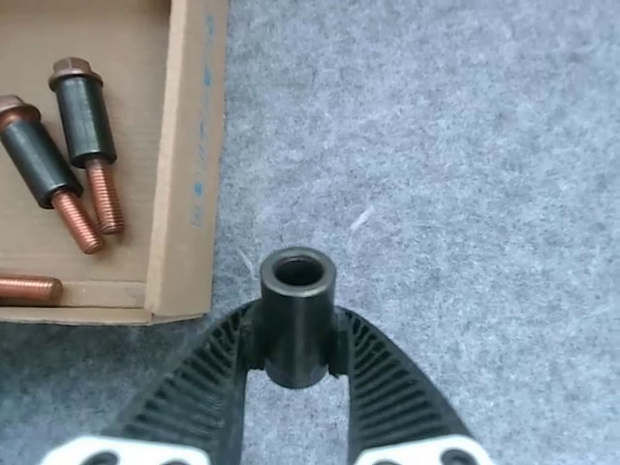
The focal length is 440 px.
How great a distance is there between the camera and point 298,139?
0.636ft

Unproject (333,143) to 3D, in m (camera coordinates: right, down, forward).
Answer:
(0.005, -0.039, 0.193)

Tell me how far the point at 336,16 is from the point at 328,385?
0.163m

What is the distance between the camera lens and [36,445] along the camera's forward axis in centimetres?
17.8

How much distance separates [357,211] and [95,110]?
4.62 inches

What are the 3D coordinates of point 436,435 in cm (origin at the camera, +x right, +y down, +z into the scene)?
(2.1, 3.7, 7.9)

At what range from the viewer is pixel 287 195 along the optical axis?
0.623ft

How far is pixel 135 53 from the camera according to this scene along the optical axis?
20.2cm

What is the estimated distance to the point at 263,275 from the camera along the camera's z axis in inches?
4.20

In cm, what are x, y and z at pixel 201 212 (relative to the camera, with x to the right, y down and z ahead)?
(-4.6, -0.8, 16.7)

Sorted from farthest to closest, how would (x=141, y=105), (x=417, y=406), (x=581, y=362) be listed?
(x=141, y=105), (x=581, y=362), (x=417, y=406)

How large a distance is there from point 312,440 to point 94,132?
153mm

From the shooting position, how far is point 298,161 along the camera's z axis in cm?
19.2

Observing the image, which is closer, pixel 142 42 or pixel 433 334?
pixel 433 334

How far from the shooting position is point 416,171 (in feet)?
0.621

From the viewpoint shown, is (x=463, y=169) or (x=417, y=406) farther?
(x=463, y=169)

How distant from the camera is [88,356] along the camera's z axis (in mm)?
183

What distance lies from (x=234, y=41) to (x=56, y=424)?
0.182m

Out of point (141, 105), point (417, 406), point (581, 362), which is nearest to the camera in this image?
point (417, 406)

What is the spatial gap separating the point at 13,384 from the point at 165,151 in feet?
0.419

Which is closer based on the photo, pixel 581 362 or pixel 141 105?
pixel 581 362

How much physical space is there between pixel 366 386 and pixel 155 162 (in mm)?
145

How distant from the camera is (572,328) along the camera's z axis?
17.7 cm
